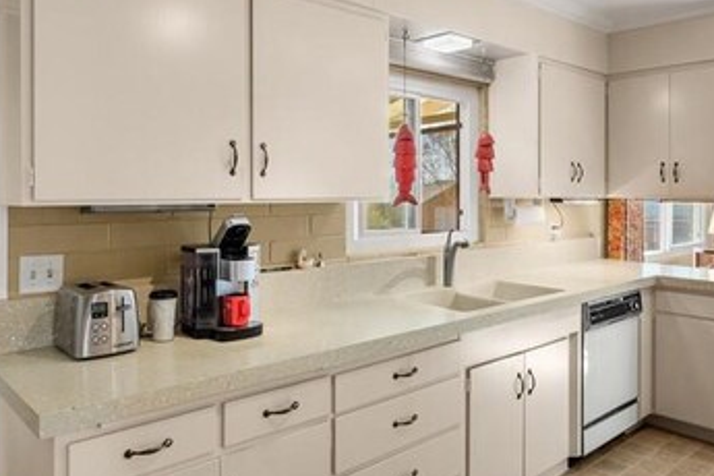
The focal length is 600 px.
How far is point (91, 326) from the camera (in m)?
1.795
